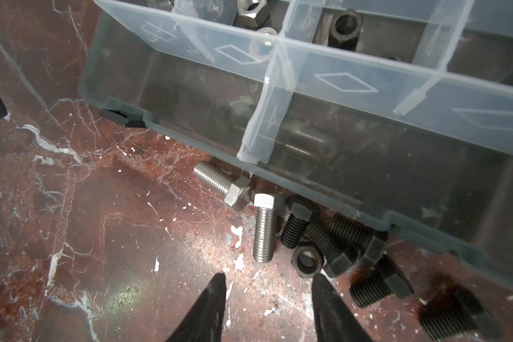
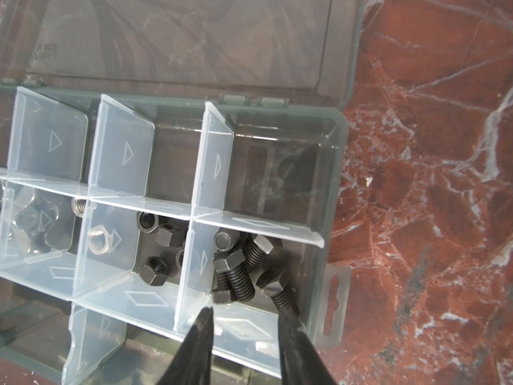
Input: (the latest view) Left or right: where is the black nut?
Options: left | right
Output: left
